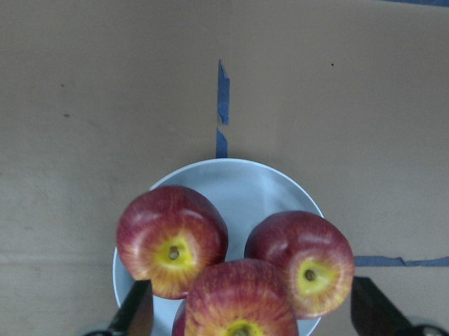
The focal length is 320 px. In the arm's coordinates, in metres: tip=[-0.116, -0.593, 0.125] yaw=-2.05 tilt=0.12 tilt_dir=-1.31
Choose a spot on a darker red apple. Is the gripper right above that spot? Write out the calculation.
Darker red apple: pixel (237, 297)
Where the gripper would land: (249, 285)
Error right in the picture: about -0.006 m
Error up in the picture: about -0.005 m
Picture right, in the arm's axes = (cos(yaw), sin(yaw)) = (cos(-2.05), sin(-2.05)) = (-0.461, -0.887)
Picture up, in the arm's axes = (-sin(yaw), cos(yaw)) = (0.887, -0.461)
Move = error right * picture right + error up * picture up = -0.006 * (-0.461, -0.887) + (-0.005) * (0.887, -0.461) = (-0.002, 0.008) m
New position = tip + move = (-0.116, -0.593) + (-0.002, 0.008) = (-0.118, -0.585) m
Distance to move = sqrt((-0.002)^2 + 0.008^2) = 0.008 m
Lined up (within 0.02 m)? 0.008 < 0.02, so yes
